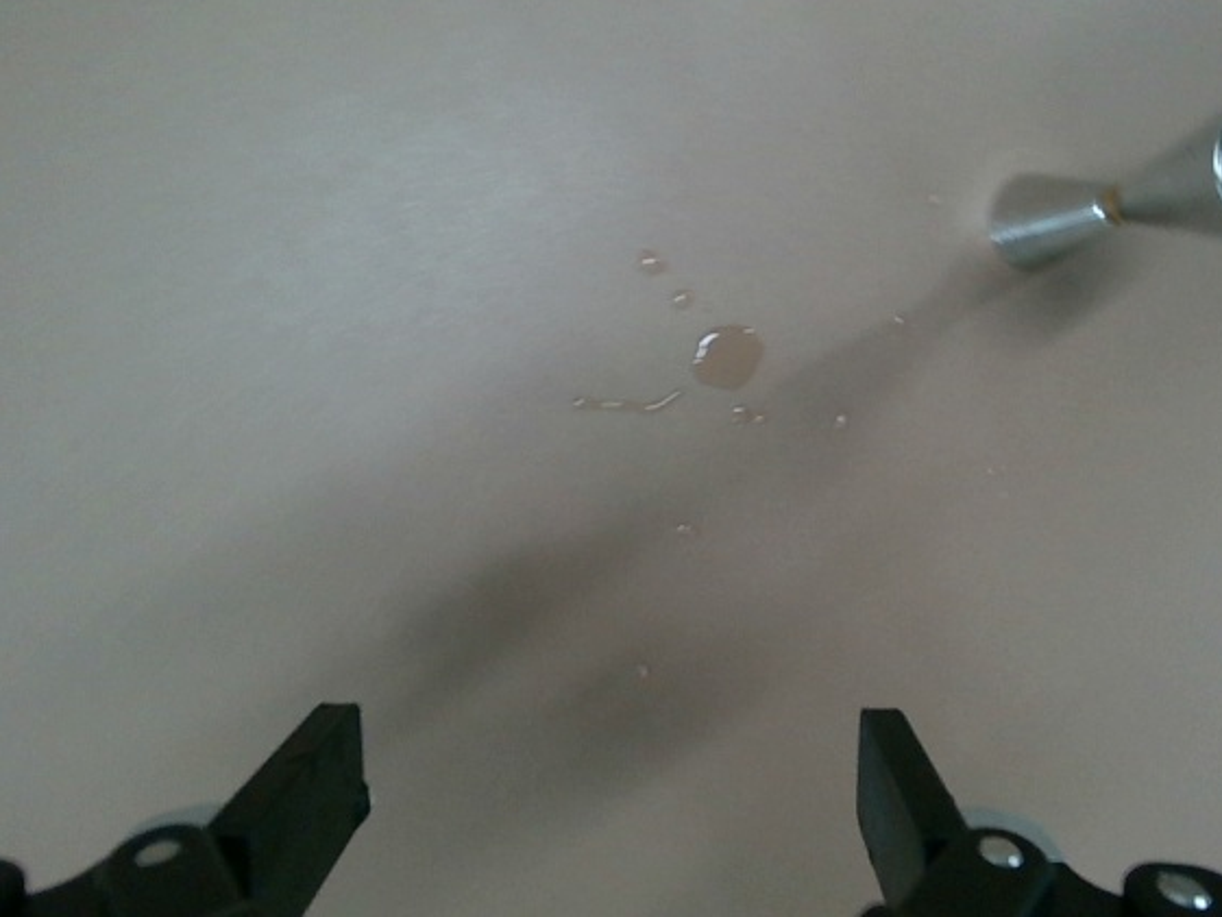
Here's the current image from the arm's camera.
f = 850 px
Would you mind estimating how wide the small droplet stain near (726, 362) is?
=> ~2.3 cm
How far off is the small droplet stain near (726, 362) from whoever took this picture?
=> ~31.8 cm
